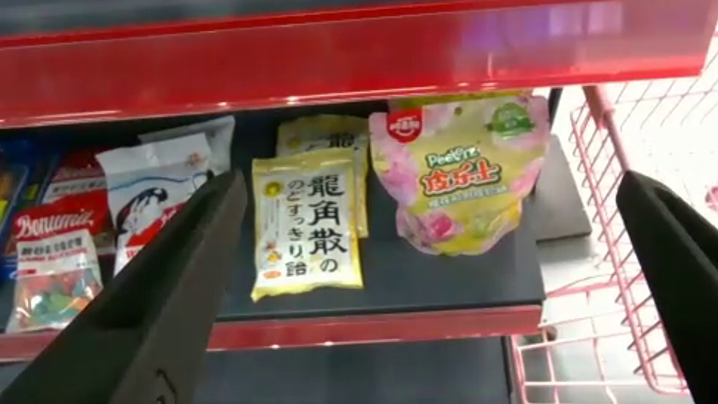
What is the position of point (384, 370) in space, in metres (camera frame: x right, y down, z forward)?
(0.047, 0.314, 0.903)

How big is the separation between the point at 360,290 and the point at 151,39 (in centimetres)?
41.2

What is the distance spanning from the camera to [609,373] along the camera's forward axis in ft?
3.065

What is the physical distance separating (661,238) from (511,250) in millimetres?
486

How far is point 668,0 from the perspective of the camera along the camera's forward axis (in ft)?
0.606

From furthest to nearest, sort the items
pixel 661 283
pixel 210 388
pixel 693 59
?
pixel 210 388 > pixel 693 59 > pixel 661 283

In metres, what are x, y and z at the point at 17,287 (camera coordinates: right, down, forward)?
(-0.417, 0.105, 0.623)

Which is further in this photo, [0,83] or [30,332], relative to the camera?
[30,332]

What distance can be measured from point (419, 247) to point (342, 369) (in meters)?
0.436

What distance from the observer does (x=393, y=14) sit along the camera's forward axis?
19.7 centimetres

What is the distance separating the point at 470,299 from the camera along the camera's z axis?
0.549m

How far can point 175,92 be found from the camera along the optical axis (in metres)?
0.218

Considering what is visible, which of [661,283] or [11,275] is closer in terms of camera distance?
[661,283]

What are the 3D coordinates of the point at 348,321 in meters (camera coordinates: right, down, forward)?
(-0.012, 0.139, 0.566)

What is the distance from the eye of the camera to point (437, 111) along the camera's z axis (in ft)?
1.503

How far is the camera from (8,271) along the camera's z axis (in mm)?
650

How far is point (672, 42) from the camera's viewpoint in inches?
7.62

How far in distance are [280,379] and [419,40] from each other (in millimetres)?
844

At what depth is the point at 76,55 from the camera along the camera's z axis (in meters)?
0.212

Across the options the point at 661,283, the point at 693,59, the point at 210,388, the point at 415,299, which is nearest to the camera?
the point at 661,283

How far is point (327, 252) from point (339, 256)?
0.015 metres

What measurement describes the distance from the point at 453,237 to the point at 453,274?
0.172 feet

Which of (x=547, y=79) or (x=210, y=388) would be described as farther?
(x=210, y=388)
